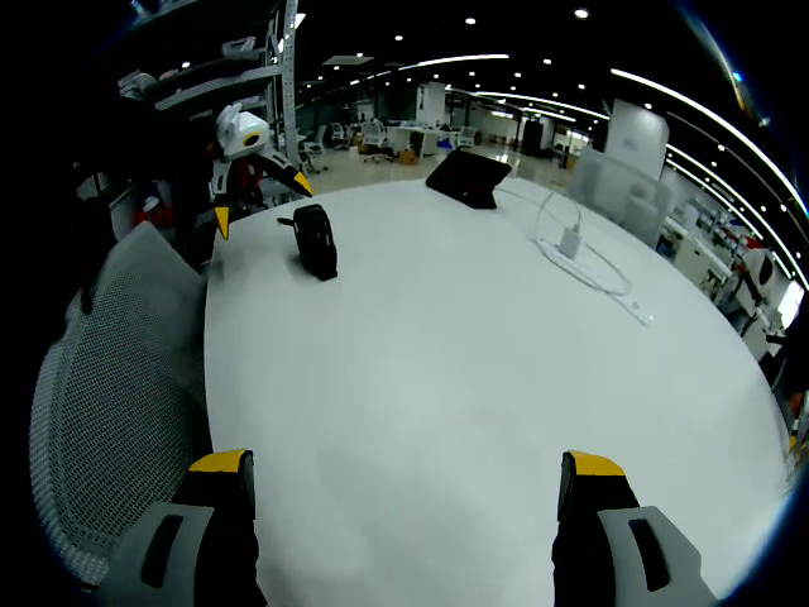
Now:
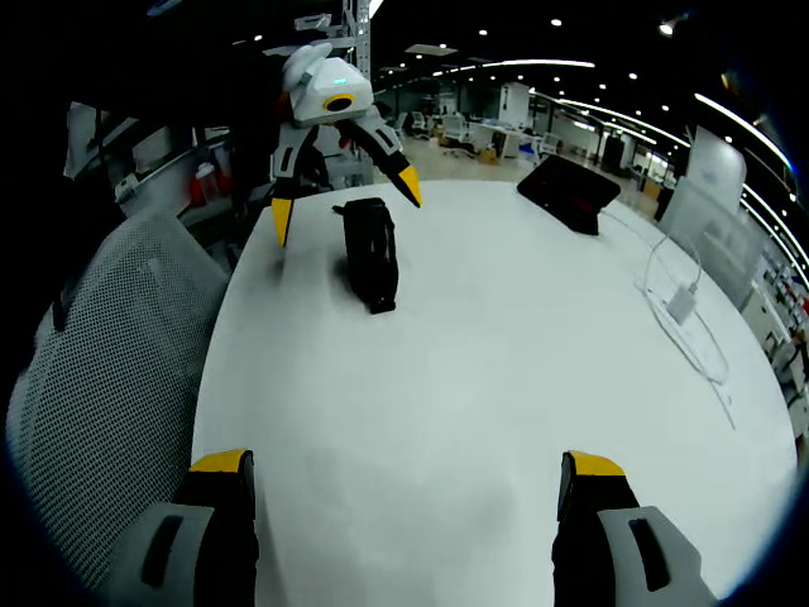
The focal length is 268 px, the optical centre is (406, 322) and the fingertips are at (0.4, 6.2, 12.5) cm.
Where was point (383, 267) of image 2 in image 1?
[325, 249]
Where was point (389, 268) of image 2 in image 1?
[330, 249]
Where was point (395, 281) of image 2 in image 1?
[334, 257]
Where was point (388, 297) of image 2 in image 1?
[332, 268]
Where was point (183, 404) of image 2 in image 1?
[183, 399]
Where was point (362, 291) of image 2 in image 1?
[311, 268]
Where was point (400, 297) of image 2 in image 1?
[340, 269]
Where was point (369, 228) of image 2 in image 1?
[313, 223]
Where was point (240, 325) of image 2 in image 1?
[224, 319]
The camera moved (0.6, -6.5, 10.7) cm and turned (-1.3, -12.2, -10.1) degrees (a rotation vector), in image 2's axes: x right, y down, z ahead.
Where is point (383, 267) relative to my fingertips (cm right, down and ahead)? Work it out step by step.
Match in image 1: (325, 249)
Lens distortion: too large to triangulate
Estimated depth ~ 24.0 cm
Right of the camera = (x - centre x) * depth / focal length = (383 - 406) * 24.0 / 268 = -2.1 cm
Down from the camera = (y - centre y) * depth / focal length = (267 - 322) * 24.0 / 268 = -4.9 cm
From the fingertips = (right, down, depth) - fingertips = (-2.1, -4.9, 24.0) - (0.4, 6.2, 12.5) = (-2.5, -11.1, 11.5) cm
Would closing now pinch that exact spot? no
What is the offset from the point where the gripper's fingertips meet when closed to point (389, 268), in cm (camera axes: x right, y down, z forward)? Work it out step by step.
Match in image 1: (330, 249)
Lens distortion: too large to triangulate
Estimated depth ~ 24.3 cm
Right of the camera = (x - centre x) * depth / focal length = (389 - 406) * 24.3 / 268 = -1.5 cm
Down from the camera = (y - centre y) * depth / focal length = (268 - 322) * 24.3 / 268 = -4.9 cm
From the fingertips = (right, down, depth) - fingertips = (-1.5, -4.9, 24.3) - (0.4, 6.2, 12.5) = (-1.9, -11.1, 11.8) cm
Would closing now pinch that exact spot? no
